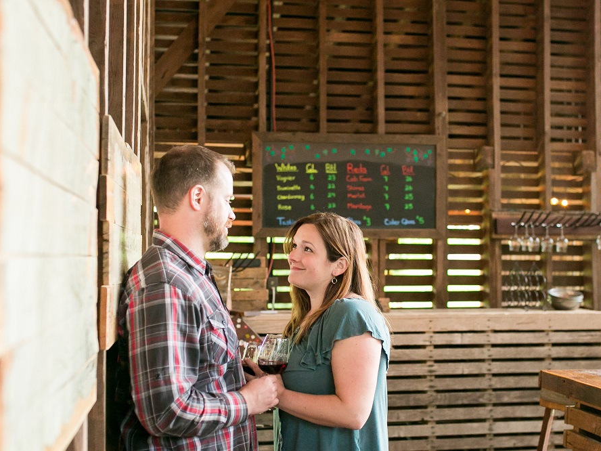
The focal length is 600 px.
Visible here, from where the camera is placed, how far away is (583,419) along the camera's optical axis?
3070 millimetres

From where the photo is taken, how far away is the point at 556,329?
16.2 feet

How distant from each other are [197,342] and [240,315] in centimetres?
270

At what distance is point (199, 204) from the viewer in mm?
1708

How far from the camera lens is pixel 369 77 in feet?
19.3

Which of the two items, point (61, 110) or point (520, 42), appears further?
point (520, 42)

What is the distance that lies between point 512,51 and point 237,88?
9.20 feet

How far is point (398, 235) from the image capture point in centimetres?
561

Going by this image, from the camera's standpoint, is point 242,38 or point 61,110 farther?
point 242,38

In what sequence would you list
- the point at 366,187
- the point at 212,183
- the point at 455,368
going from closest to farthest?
the point at 212,183 → the point at 455,368 → the point at 366,187

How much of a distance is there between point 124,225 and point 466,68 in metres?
5.00

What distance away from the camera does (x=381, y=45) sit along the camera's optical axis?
575cm

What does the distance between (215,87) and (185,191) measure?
13.6 feet

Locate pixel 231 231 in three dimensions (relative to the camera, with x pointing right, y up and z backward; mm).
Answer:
(-644, -54, -5575)

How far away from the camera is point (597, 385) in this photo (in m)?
2.96

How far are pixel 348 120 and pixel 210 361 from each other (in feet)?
14.9

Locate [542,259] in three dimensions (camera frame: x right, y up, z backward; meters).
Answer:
(2.37, -0.33, -5.87)

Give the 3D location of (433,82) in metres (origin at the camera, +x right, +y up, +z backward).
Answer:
(1.29, 1.38, -5.82)

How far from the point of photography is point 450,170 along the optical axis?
5.93 m

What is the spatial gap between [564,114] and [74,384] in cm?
608

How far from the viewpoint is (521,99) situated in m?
6.03

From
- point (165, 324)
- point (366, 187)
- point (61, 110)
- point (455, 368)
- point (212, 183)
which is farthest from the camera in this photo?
point (366, 187)

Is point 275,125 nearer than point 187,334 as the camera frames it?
No
